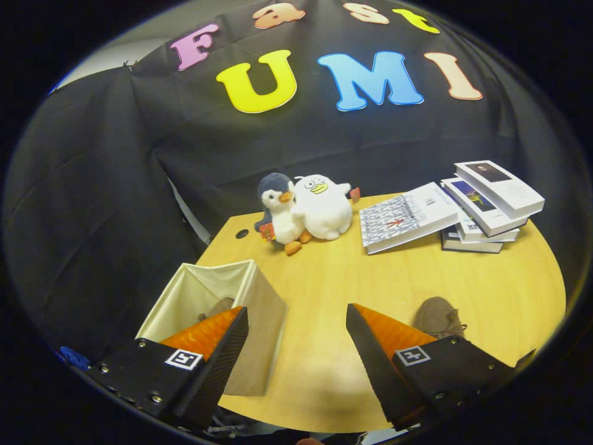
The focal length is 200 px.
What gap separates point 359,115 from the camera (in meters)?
0.61

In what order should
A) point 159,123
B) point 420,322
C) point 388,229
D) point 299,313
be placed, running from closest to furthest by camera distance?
point 420,322, point 299,313, point 388,229, point 159,123

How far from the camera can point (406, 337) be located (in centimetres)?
8.4

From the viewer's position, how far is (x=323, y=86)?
0.56 metres

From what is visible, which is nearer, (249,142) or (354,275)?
(354,275)

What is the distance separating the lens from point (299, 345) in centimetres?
32.1

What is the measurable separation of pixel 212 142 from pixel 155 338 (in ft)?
2.70

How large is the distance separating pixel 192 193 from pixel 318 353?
96.3 centimetres

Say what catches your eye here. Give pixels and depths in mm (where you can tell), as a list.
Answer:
- counter [340, 290]: 406 mm
- storage box [217, 303]

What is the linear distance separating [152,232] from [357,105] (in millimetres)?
1061

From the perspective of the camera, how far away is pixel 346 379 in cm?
23.5

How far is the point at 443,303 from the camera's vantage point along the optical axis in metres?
0.24

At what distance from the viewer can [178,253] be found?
0.92m

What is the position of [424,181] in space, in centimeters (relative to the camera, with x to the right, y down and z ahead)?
(53.8, -20.4, 71.6)

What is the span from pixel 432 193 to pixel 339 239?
29.8cm

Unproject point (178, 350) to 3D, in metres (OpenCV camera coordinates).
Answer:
(-0.057, 0.069, 0.065)

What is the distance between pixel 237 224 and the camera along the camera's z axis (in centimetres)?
81.1

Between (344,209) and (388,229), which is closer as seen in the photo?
(388,229)
